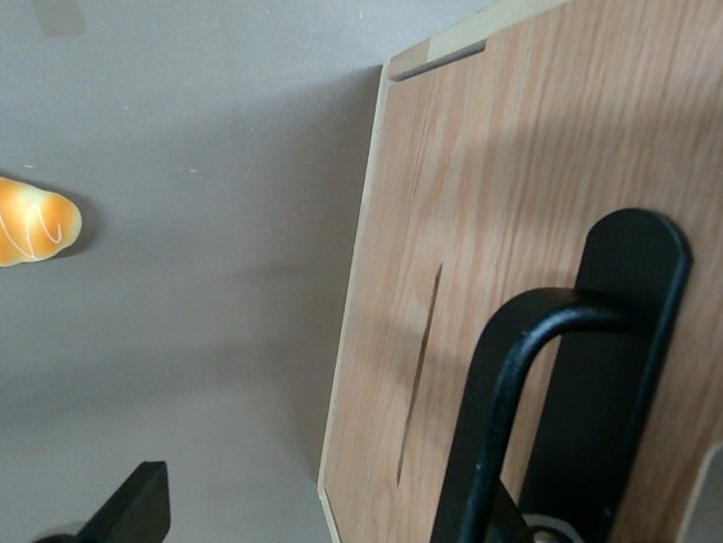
Query: Estimate the true distance between the top drawer at (512, 160) and the surface at (233, 333). [cm] Roughly is fine.
Result: 25 cm.
Query: I want to know how far the top drawer at (512, 160) is from the camera. [cm] Roughly is fine.
Result: 18 cm.
Query: Let me know the depth of the surface at (18, 297). [cm] Roughly is fine.
Result: 32 cm.
